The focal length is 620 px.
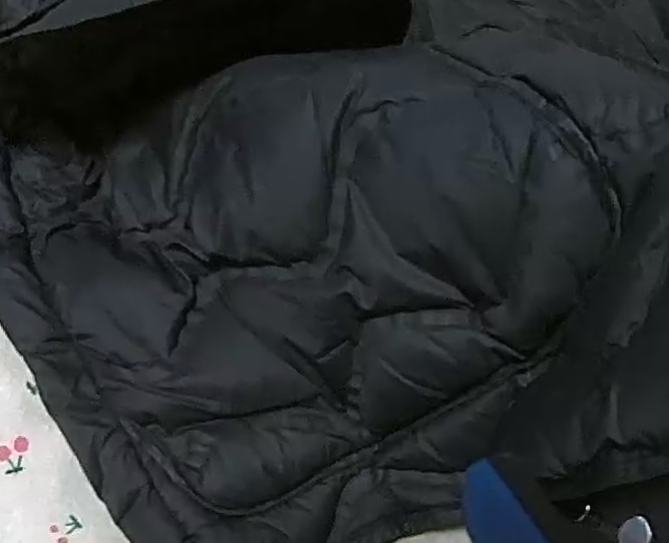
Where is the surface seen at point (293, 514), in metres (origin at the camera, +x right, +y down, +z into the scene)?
(-0.013, 0.093, 0.223)

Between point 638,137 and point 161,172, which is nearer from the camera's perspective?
point 638,137

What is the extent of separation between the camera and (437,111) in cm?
21.2

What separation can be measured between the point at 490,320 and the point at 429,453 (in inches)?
2.42

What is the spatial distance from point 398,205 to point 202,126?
0.098 m

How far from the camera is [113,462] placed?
21.5 centimetres

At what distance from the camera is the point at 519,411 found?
0.672ft

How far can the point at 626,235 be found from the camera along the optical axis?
0.178 m

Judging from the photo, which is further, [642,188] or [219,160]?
[219,160]

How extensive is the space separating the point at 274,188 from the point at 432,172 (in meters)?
0.062

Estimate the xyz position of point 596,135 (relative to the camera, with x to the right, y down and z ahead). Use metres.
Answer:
(0.088, -0.044, 0.188)

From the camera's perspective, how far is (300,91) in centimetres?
23.6

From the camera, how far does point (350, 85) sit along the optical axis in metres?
0.229

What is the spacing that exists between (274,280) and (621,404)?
14.0cm

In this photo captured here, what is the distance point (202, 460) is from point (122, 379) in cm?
4.6

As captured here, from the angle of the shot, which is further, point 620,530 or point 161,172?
point 161,172

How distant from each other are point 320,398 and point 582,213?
0.404 ft

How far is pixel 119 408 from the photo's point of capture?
0.226m

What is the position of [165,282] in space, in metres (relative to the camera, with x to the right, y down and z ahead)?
(-0.070, 0.004, 0.250)

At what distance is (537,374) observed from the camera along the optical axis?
21.2 centimetres

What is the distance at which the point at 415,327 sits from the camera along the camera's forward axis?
22.1cm
